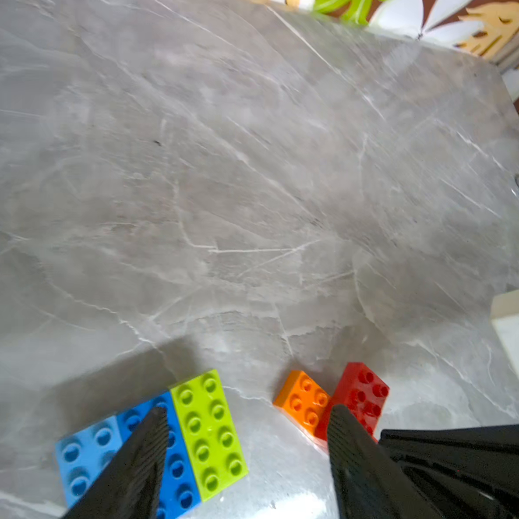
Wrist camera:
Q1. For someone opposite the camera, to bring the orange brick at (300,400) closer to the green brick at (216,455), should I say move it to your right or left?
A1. right

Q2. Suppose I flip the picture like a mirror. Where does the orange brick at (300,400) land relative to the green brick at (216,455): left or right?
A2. left

